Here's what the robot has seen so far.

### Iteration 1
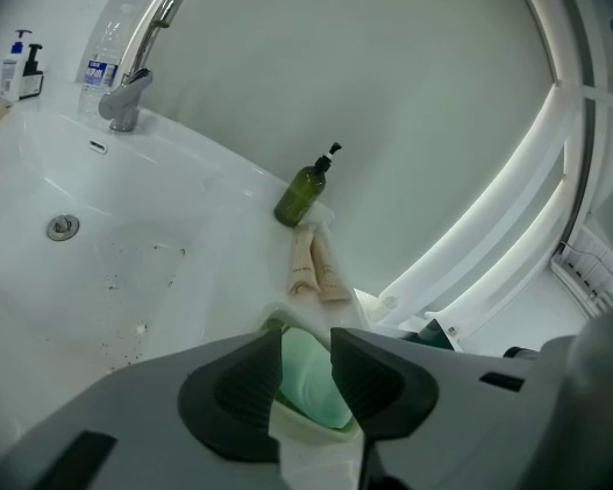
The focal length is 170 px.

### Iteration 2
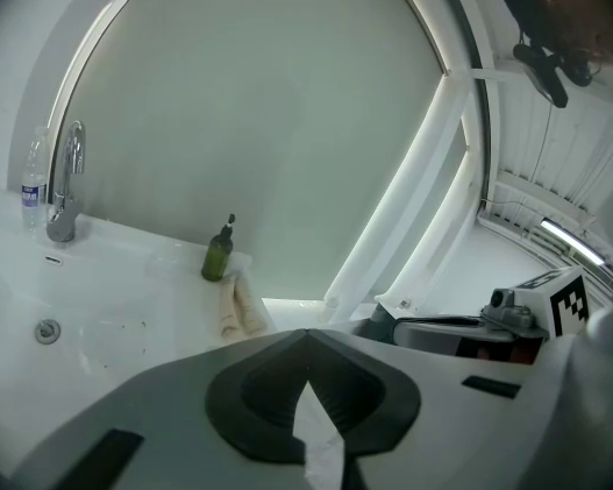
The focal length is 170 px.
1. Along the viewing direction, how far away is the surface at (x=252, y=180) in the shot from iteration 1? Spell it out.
three hundred forty-five millimetres
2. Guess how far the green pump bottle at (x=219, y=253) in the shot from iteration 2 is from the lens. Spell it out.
four hundred four millimetres
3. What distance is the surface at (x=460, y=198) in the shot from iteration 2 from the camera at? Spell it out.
one thousand five hundred ninety-two millimetres
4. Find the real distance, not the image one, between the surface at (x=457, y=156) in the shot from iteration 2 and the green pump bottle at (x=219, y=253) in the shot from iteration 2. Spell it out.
two thousand one hundred sixty-four millimetres
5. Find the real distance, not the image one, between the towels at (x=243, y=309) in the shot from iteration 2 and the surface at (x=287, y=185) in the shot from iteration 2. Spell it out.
five hundred eighteen millimetres
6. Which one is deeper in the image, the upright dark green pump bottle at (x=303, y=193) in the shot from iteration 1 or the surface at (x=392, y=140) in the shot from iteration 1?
the surface at (x=392, y=140) in the shot from iteration 1
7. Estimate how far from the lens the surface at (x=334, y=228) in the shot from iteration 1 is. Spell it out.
seven hundred nineteen millimetres
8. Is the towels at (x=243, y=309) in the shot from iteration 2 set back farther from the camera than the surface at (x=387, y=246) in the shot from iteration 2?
no
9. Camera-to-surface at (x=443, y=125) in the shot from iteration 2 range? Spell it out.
eight hundred seventy-two millimetres
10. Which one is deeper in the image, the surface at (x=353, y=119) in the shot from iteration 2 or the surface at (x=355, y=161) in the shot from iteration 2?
the surface at (x=355, y=161) in the shot from iteration 2
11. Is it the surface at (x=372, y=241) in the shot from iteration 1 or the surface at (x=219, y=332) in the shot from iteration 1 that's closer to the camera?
the surface at (x=219, y=332) in the shot from iteration 1
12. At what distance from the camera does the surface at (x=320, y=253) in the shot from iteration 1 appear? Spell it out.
three hundred thirteen millimetres
